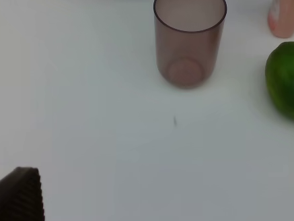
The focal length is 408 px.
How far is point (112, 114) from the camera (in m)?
0.444
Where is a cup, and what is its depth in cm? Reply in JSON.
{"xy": [190, 35], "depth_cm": 39.1}
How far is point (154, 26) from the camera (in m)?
0.419
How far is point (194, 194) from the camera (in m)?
0.386
